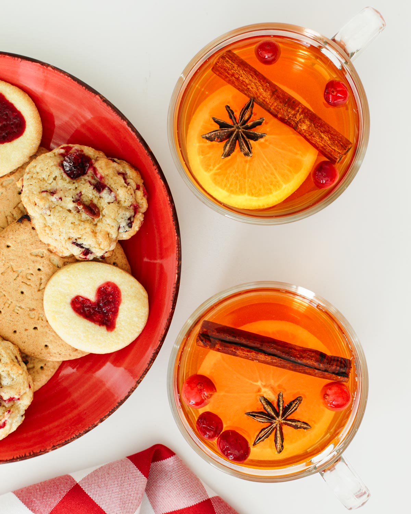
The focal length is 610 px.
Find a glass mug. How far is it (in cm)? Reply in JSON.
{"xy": [269, 383], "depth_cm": 30.7}
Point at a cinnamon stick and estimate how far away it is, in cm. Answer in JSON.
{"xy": [272, 351], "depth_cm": 30.4}
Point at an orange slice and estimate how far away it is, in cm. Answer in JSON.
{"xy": [269, 384], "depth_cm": 30.7}
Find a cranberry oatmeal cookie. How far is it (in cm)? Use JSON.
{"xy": [83, 201], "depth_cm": 30.5}
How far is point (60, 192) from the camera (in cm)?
30.1
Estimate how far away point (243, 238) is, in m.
0.334
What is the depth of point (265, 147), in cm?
30.0
